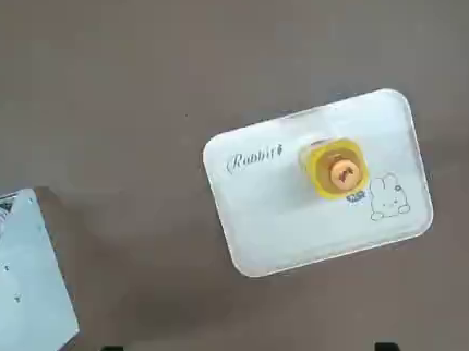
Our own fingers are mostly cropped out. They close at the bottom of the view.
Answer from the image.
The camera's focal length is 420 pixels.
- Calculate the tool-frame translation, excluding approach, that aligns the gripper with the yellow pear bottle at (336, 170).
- Right: 6.5 centimeters, up: 5.2 centimeters
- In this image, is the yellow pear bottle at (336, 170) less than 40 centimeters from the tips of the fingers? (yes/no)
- Yes
